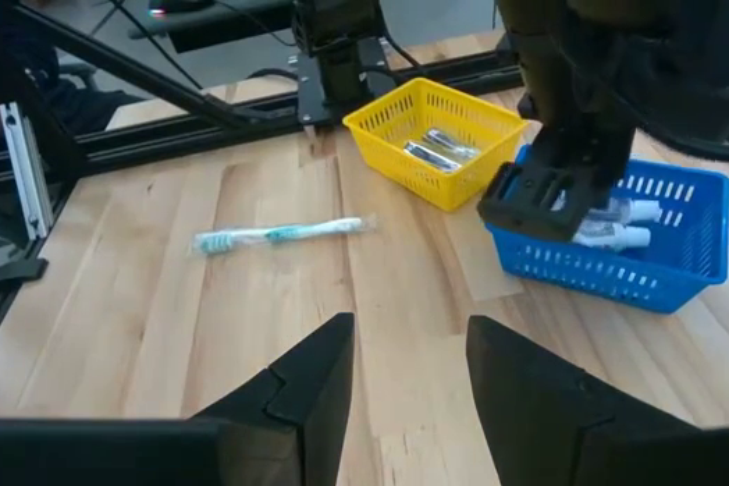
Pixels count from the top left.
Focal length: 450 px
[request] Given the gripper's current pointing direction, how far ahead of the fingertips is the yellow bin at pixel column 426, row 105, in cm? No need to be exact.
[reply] 43 centimetres
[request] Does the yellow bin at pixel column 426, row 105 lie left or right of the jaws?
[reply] right
